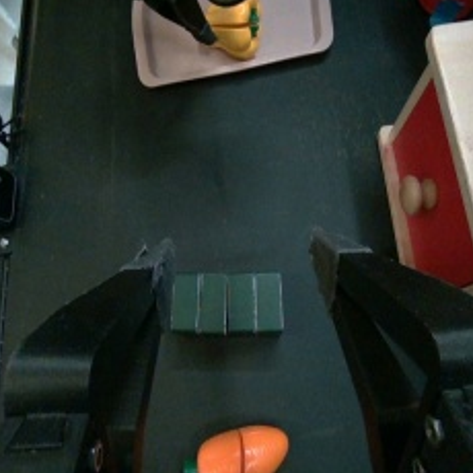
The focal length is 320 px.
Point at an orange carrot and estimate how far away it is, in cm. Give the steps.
Pixel: (241, 451)
Opposite edges: (198, 449), (288, 449)
Span in the image = 288 - 198 = 90 px
Actual span ~ 6.6 cm
Depth = focal length * actual span / span in the image = 320 * 6.6 / 90 = 23.5 cm
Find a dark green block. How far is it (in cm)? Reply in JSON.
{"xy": [231, 303], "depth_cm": 25.2}
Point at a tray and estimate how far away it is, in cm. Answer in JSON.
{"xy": [169, 56], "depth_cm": 36.9}
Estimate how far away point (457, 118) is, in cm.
20.9
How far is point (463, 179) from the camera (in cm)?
20.0
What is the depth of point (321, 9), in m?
0.363
